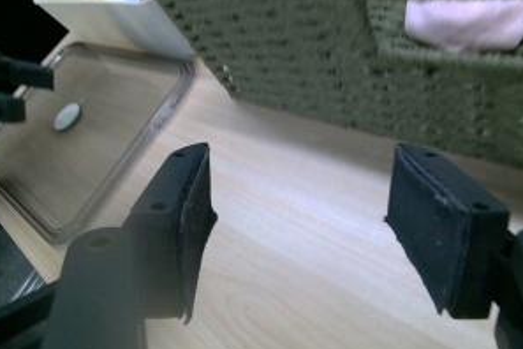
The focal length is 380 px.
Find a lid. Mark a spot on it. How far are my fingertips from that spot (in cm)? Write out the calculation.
Where the fingertips would meet: pixel (297, 169), depth ≈ 11.2 cm
Lid: pixel (53, 159), depth ≈ 39.4 cm
Ahead = object depth - fingertip depth = 39.4 - 11.2 = 28.2 cm
Right of the fingertips ≈ -22.9 cm
Down from the fingertips ≈ 0.7 cm
Straight-line distance = sqrt(ahead^2 + right^2 + down^2) = sqrt(28.2^2 + (-22.9)^2 + 0.7^2) = 36.3 cm
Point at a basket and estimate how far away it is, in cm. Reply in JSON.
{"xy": [284, 9], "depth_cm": 18.4}
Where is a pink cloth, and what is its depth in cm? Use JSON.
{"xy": [460, 23], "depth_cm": 22.8}
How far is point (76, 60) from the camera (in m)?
0.506
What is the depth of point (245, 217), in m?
0.247
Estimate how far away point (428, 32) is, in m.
0.242
